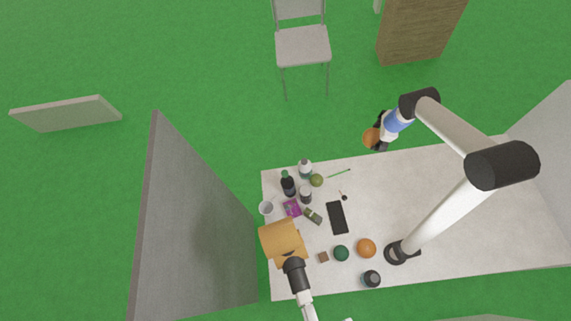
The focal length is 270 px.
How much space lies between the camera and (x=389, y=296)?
1.782 m

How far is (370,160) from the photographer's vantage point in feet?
4.300

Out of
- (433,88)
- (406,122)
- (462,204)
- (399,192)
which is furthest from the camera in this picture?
(399,192)

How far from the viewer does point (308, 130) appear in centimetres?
239.4

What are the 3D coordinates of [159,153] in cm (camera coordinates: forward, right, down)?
(82.6, -38.5, -2.2)

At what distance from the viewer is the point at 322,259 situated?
1.107 metres

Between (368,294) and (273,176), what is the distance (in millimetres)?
1119

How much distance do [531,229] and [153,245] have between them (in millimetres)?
1407

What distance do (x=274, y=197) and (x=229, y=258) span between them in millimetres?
397

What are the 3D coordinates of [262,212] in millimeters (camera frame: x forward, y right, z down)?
(1213, -101, 233)

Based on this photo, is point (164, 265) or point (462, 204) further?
point (164, 265)

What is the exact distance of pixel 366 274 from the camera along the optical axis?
0.997 meters

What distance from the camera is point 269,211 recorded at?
49.28 inches

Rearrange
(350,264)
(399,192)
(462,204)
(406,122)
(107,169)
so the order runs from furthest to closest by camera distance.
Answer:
(107,169) → (399,192) → (350,264) → (406,122) → (462,204)

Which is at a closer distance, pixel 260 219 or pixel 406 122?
pixel 406 122

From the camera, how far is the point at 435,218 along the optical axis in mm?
644

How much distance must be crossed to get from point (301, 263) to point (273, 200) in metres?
0.454

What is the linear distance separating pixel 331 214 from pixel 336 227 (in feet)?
0.187

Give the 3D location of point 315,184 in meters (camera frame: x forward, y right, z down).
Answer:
(1.238, 0.135, 0.109)

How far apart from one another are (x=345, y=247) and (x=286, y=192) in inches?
13.23

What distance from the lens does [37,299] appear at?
202.7 centimetres

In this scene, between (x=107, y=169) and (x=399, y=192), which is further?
(x=107, y=169)

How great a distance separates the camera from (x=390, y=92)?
247.0 centimetres
